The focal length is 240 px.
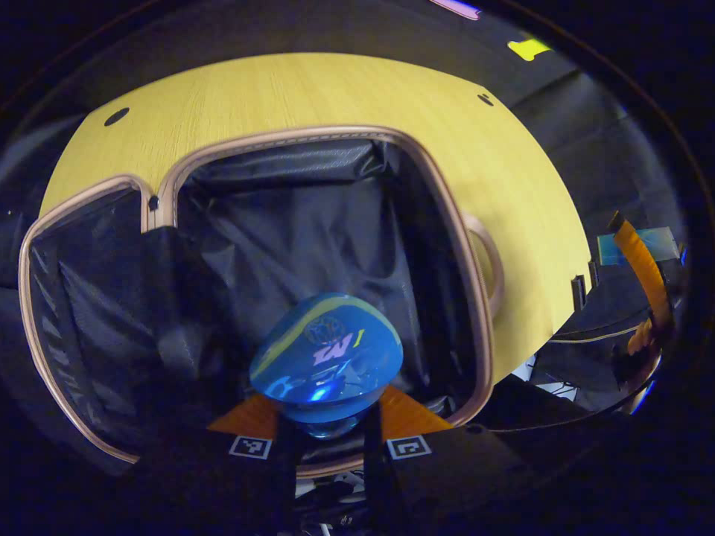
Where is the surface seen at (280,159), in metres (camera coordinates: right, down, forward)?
(-0.064, -0.106, 0.180)

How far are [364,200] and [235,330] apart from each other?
19.8 cm

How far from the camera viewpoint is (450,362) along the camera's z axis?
0.701 feet

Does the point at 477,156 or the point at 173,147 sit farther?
the point at 477,156

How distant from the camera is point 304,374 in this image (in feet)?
0.23

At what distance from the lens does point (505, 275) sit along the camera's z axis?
31.3 cm

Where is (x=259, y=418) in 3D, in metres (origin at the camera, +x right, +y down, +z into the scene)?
(-0.043, 0.078, 0.083)

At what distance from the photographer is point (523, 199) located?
1.205 ft

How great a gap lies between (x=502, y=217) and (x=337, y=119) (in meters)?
0.30

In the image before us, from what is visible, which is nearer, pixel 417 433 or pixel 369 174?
pixel 417 433

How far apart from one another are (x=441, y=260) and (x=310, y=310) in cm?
16.0

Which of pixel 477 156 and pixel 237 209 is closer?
pixel 237 209

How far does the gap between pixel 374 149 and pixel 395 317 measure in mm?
194

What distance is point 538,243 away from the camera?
1.179 ft

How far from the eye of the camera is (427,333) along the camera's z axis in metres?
0.24

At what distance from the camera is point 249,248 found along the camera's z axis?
213mm

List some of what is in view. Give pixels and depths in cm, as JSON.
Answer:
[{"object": "open suitcase", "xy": [301, 246], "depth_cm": 22.6}, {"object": "blue bottle", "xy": [325, 356], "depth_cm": 7.4}]

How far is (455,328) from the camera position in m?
0.21
